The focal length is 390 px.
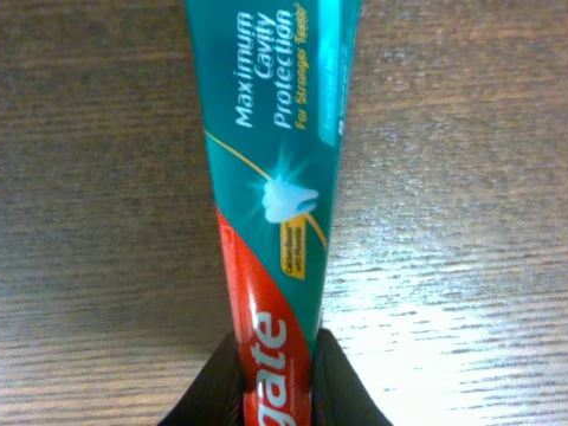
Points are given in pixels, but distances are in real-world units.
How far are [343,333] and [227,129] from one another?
0.061m

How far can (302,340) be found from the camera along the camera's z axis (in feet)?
0.249

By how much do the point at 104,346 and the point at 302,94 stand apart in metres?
0.079

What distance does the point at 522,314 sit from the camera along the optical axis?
4.05 inches

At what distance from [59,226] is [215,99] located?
1.93 inches

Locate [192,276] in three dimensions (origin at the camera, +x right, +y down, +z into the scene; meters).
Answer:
(-0.022, 0.015, 0.093)

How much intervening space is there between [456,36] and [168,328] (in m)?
0.096

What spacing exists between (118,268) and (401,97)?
0.077 meters

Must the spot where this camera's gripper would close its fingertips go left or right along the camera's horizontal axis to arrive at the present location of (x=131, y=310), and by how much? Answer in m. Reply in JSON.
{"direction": "left", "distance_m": 0.034}

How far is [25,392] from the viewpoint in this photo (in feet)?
0.320

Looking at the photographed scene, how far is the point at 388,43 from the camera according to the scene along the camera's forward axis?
83mm

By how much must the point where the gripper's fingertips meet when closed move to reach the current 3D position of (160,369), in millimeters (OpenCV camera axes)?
(-28, 7, 4)

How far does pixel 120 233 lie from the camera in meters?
0.089

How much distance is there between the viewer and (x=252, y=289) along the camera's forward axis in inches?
2.92

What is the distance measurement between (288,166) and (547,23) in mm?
67

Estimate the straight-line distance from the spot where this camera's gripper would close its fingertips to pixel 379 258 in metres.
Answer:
0.036

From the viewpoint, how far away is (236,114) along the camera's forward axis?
0.071 meters

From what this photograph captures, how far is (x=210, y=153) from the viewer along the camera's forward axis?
0.075m

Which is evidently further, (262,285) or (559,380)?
(559,380)

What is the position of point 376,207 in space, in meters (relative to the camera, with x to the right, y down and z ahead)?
(0.022, -0.001, 0.092)

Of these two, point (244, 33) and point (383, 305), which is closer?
point (244, 33)

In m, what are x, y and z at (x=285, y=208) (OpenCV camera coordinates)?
(0.000, -0.001, 0.072)

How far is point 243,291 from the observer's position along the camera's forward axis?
2.95 inches

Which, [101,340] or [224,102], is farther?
[101,340]
